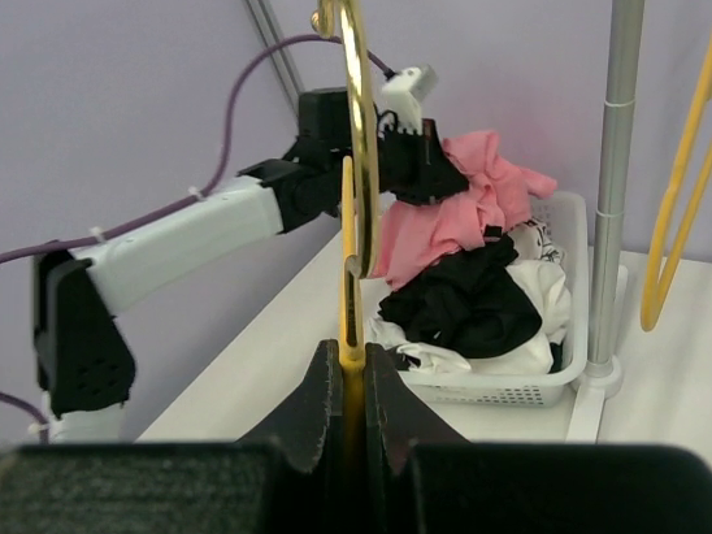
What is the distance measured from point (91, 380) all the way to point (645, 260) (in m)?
0.719

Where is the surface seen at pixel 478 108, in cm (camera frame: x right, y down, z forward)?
(18.1, -23.4, 75.8)

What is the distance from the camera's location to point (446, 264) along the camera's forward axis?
606mm

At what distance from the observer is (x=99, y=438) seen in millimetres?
440

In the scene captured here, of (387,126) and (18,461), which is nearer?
(18,461)

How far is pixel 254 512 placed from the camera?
32mm

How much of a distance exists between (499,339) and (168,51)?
64.5cm

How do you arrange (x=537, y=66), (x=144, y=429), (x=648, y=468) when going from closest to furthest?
(x=648, y=468)
(x=537, y=66)
(x=144, y=429)

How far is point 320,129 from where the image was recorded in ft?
1.676

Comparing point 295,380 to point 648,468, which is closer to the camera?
point 648,468

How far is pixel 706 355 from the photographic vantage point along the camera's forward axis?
0.589 metres

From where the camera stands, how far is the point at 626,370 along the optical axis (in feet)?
1.997

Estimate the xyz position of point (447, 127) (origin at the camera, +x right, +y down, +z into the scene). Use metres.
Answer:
(0.146, -0.220, 0.817)

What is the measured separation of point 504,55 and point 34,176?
2.116 ft

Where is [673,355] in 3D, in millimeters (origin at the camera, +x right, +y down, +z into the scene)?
(385, 107, 603)

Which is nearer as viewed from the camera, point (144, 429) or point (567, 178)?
point (567, 178)

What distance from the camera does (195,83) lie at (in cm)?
82.8

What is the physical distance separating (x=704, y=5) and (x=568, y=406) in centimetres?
45.0

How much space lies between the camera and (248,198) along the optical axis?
0.465 meters

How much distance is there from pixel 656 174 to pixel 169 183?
71.2 cm

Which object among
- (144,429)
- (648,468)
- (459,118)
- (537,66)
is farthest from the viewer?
(144,429)

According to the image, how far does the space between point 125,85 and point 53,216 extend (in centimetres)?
21.5

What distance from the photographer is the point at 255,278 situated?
0.991 m
